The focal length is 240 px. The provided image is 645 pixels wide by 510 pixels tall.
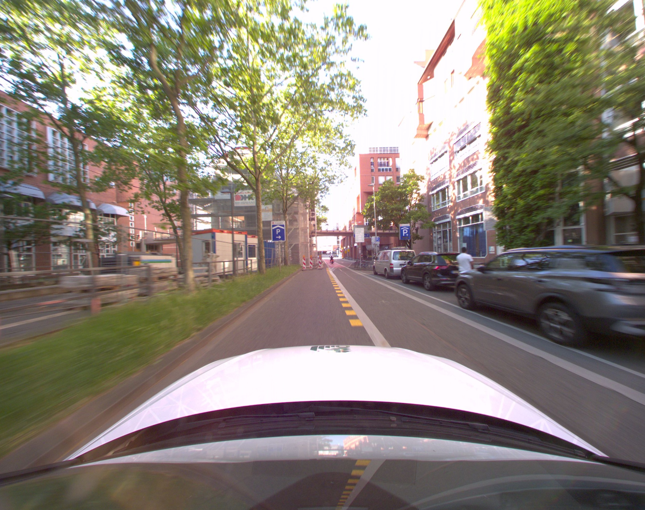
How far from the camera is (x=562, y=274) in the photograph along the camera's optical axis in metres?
4.07

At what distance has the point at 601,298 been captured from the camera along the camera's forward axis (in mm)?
3520

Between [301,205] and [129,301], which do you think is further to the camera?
[301,205]

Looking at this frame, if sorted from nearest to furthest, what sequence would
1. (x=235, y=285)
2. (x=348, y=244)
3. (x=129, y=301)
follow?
(x=129, y=301) < (x=235, y=285) < (x=348, y=244)

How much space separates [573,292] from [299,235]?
28.3 m

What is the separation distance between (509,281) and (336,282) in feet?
30.9

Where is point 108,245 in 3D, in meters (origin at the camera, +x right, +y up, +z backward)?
(-30.44, 1.17, -33.60)

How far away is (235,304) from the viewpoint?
22.1 ft

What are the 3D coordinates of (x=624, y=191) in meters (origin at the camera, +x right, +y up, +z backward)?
(9.46, 1.94, -7.67)

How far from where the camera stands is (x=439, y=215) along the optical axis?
1032 inches

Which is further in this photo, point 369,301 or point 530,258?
point 369,301

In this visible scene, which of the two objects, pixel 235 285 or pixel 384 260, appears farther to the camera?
pixel 384 260

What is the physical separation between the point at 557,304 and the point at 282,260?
25923 mm

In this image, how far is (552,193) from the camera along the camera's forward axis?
11.7 metres

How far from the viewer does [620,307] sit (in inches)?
134

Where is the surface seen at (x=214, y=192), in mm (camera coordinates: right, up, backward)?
(-3577, 1922, -7648)

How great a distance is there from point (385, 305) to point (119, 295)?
6806 mm

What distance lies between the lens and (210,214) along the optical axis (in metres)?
31.0

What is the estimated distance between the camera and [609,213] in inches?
398

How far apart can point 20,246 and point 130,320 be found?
107 ft

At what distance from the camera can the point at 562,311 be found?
3.96 metres

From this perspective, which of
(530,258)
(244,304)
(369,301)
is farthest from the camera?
(369,301)

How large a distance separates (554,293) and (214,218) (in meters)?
34.9
